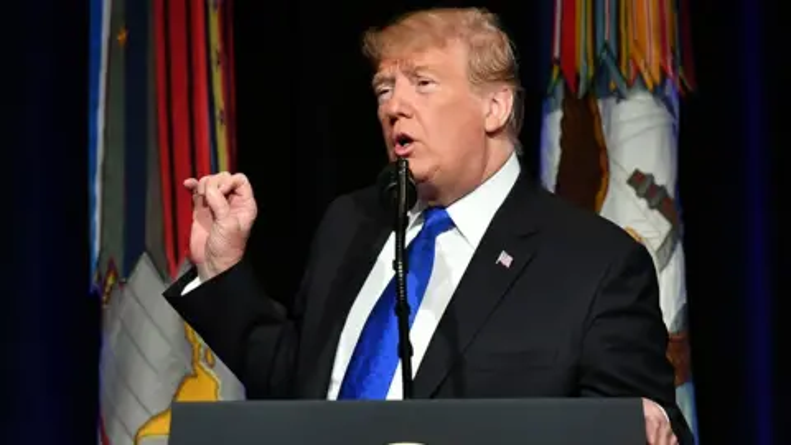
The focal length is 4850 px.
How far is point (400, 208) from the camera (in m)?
5.962
